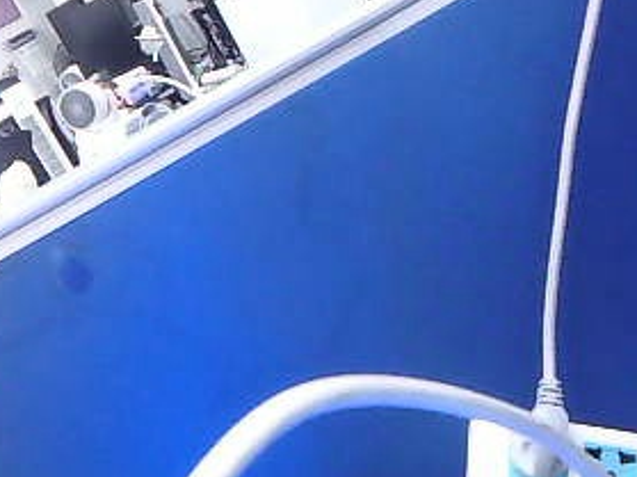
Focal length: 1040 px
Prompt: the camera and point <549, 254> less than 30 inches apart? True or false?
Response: true

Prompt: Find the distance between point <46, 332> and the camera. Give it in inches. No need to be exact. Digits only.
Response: 23

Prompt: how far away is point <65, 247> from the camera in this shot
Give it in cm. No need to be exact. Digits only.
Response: 58

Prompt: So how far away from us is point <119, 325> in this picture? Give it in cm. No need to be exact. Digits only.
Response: 59

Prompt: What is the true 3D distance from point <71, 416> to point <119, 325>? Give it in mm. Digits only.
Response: 61

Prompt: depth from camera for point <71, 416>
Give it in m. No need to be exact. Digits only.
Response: 0.60

